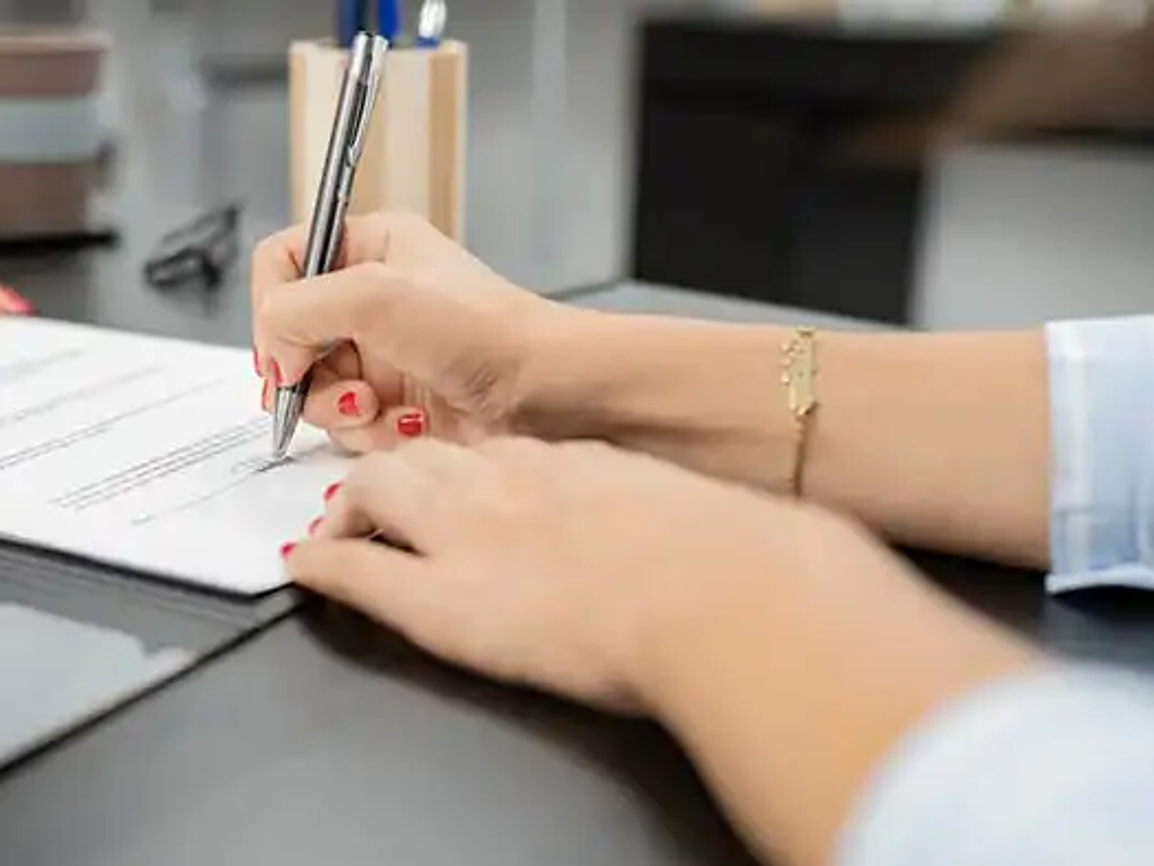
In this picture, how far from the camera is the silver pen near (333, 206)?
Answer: Approximately 92.0 centimeters.
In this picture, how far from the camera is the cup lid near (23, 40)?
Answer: Approximately 123.4 centimeters.
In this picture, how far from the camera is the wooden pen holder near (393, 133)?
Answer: Approximately 108.0 centimeters.
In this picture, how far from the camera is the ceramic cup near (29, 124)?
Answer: Approximately 124.4 centimeters.
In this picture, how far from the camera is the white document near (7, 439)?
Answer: Approximately 91.5 centimeters.
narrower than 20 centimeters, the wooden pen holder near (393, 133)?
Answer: Yep.
